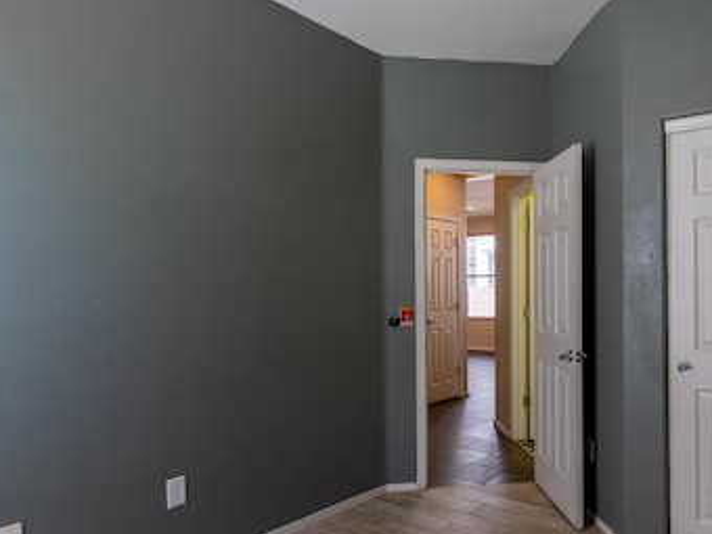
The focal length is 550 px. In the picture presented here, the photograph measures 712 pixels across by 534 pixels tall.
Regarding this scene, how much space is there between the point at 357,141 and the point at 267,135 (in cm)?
60

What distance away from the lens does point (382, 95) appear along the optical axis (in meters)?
3.50

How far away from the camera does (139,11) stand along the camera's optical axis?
2.56 metres

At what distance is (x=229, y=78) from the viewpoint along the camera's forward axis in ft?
9.25

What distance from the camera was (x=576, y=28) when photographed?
2.97 metres

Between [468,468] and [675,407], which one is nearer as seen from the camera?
[675,407]

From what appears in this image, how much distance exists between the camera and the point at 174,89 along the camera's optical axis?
8.64 feet

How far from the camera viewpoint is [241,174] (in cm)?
282

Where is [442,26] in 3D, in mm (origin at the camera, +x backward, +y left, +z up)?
(-3100, -504, 1301)

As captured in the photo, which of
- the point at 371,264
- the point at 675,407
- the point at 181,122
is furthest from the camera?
the point at 371,264

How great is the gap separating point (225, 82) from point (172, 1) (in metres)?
0.36

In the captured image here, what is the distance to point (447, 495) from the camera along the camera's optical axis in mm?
3216

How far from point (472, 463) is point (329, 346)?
5.04 feet

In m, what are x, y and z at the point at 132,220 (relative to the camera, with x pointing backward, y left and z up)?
(-2.46, 0.87, 0.17)

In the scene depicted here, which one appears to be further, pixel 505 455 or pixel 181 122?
pixel 505 455

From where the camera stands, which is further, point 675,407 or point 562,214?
point 562,214

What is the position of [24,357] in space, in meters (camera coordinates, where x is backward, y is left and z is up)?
(-2.17, 1.14, -0.33)

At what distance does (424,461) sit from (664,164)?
2198mm

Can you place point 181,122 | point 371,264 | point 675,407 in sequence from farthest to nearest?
point 371,264 → point 181,122 → point 675,407

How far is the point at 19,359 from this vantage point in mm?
2159

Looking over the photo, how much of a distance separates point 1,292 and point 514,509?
8.44 feet

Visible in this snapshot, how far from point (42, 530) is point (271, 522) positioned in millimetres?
997

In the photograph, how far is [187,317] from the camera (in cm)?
258
